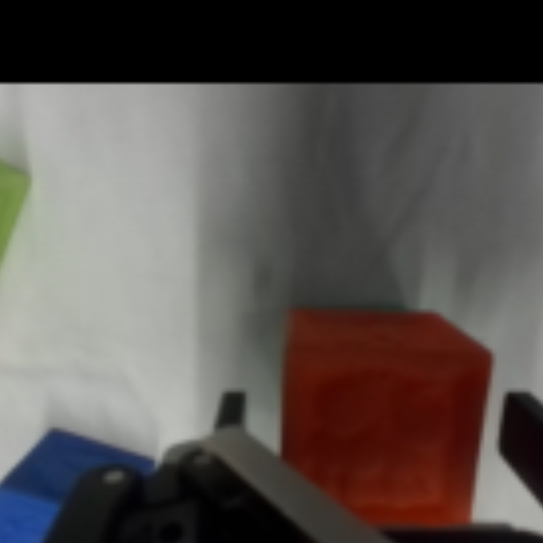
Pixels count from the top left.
Q: distance between the spot at (295, 267) and the spot at (422, 378)? Measure in centimetres.
Answer: 9.5 cm.
Does the camera see the spot at (358, 184) from a shorter distance than the spot at (422, 378)?
Answer: No.
Guess how far the spot at (437, 105) is from the lens. Measure in centimetres.
Answer: 20.8 cm.
depth of the spot at (259, 251)
Measure in centimetres.
Answer: 21.7 cm.
